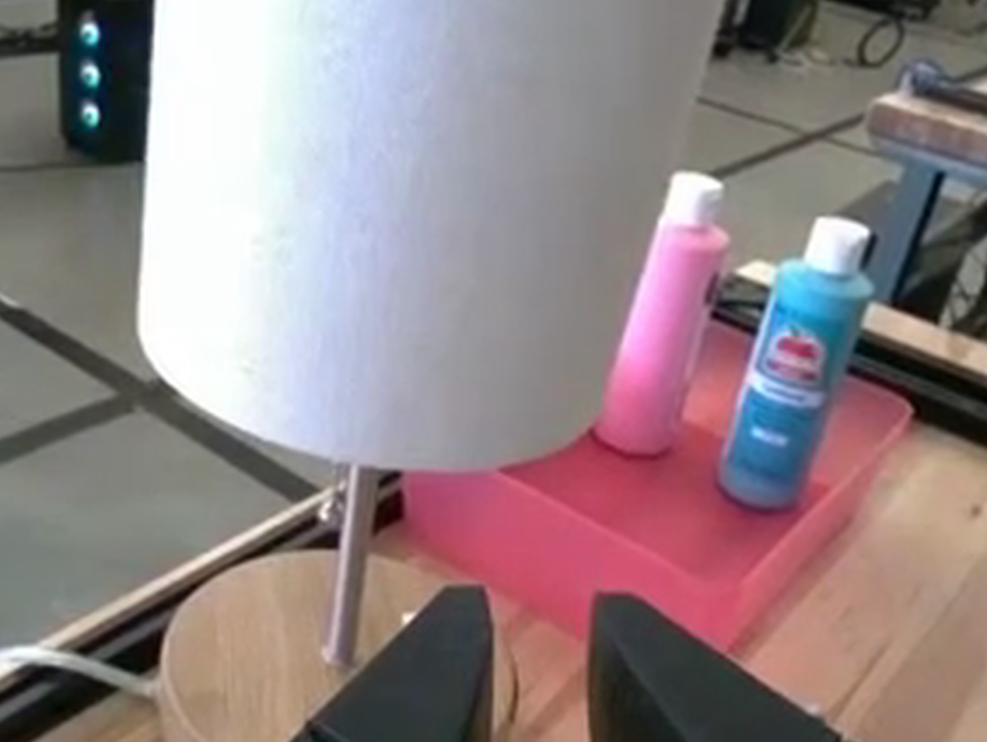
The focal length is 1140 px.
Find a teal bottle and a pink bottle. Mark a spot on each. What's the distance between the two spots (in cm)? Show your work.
Teal bottle: pixel (803, 365), depth ≈ 60.2 cm
Pink bottle: pixel (663, 320), depth ≈ 64.3 cm
Difference in the image plane ≈ 7.3 cm
Depth difference = 64.3 − 60.2 = 4.1 cm
Straight-line distance = √(difference in the image plane² + depth difference²) = √(7.3² + 4.1²) = 8.4 cm
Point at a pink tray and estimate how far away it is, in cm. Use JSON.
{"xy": [680, 502], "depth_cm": 64.8}
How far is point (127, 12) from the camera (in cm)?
353.2
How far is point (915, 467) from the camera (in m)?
0.73
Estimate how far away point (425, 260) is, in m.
0.29
